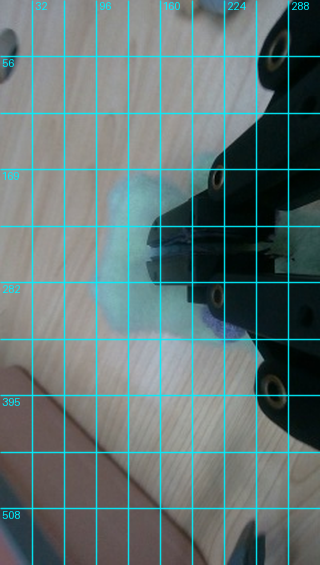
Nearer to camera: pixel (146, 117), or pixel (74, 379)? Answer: Between pixel (146, 117) and pixel (74, 379), the one more in the foreground is pixel (146, 117).
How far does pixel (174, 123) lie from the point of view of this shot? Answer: From the lens, pixel (174, 123) is about 19.3 centimetres away.
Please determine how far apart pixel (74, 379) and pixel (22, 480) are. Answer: A straight line from pixel (74, 379) to pixel (22, 480) would be 8.0 centimetres long.
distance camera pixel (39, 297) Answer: In this image, the depth of pixel (39, 297) is roughly 26.9 centimetres.
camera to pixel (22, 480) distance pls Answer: Pixel (22, 480) has a depth from the camera of 18.1 centimetres.
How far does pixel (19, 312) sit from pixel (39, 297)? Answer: The Euclidean distance from pixel (39, 297) to pixel (19, 312) measures 3.5 centimetres.
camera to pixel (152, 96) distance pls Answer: From the viewpoint of this photo, pixel (152, 96) is 20.1 centimetres away.
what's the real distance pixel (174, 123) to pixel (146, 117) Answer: distance from pixel (174, 123) to pixel (146, 117) is roughly 2.4 centimetres
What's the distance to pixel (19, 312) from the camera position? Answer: The camera is separated from pixel (19, 312) by 28.5 centimetres.
